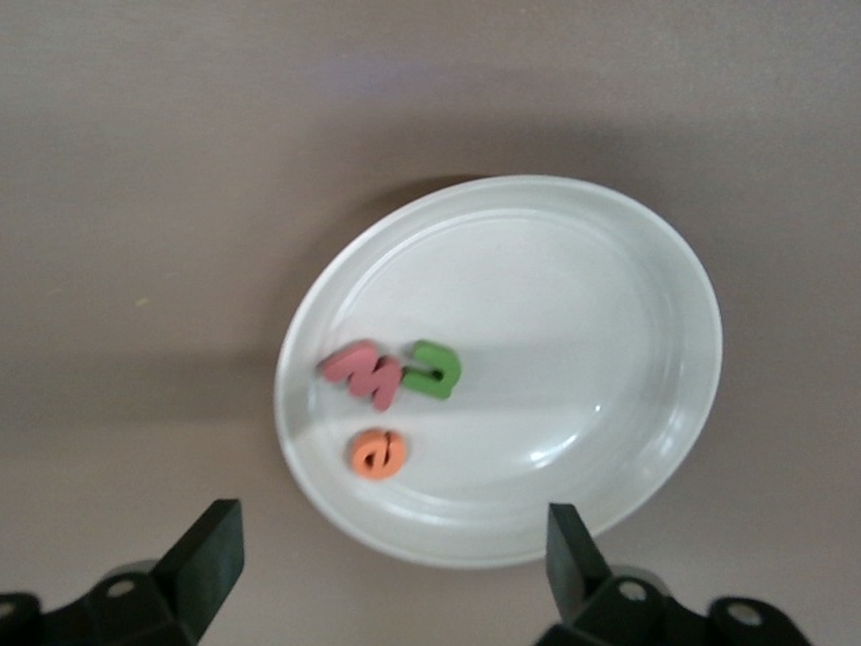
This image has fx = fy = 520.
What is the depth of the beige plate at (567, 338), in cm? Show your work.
Real size ≈ 19.5 cm
Opposite edges: (286, 458), (710, 283)
Size in the image = sqrt((710 - 286)^2 + (458 - 283)^2) = 459 px
Depth = focal length * real size / size in the image = 520 * 19.5 / 459 = 22.1 cm
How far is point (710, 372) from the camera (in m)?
0.236
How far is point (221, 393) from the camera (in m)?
0.239
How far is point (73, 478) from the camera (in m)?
0.248
